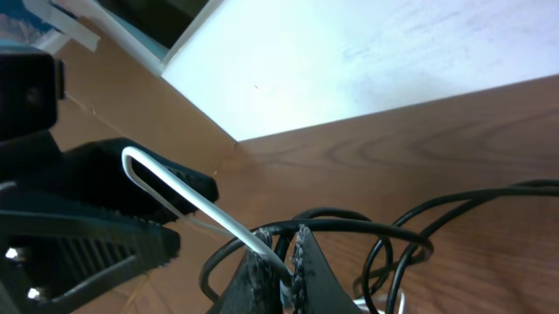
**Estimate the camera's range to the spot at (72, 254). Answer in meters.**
0.129 m

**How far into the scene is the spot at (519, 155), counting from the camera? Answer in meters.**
0.341 m

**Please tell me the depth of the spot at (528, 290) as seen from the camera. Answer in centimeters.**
26.2 cm

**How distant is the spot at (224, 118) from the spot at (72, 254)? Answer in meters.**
0.858 m

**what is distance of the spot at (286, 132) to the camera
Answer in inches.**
32.9 in

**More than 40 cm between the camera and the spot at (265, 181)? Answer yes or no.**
yes

